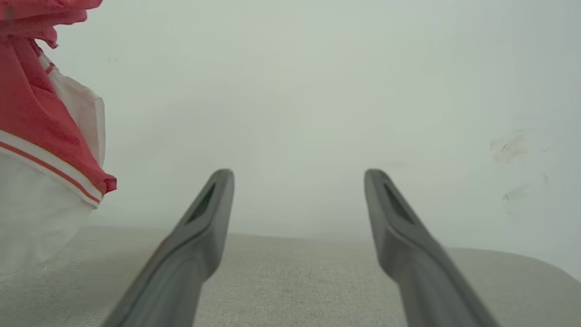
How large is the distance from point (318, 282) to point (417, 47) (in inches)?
16.22

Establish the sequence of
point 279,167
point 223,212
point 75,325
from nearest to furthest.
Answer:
point 223,212 < point 75,325 < point 279,167

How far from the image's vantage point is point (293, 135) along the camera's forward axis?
0.610 m

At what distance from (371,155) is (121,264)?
0.435m

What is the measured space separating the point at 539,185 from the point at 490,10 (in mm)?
328

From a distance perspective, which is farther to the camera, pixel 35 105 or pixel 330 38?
pixel 330 38

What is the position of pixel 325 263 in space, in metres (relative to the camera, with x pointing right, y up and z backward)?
(0.044, -0.127, -0.417)

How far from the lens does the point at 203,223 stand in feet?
0.291

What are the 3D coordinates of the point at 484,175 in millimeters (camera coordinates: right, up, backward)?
(357, -23, -594)

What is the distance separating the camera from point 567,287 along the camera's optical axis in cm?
38.6

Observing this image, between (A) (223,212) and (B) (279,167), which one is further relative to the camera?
(B) (279,167)

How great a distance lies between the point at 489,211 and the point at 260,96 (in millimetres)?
486

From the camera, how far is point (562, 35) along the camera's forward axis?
509 mm

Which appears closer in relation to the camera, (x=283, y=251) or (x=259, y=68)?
(x=283, y=251)

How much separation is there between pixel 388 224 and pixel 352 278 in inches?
12.93

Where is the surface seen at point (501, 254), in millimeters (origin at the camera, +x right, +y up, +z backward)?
(308, -133, -468)

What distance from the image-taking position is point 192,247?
0.268 feet

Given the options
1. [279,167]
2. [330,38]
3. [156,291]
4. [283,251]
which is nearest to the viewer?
[156,291]

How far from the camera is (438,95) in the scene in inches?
22.06

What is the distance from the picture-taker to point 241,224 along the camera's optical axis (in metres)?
0.678

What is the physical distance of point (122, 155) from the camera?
662mm

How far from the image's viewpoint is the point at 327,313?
1.077ft

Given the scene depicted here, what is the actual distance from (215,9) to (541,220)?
2.351ft
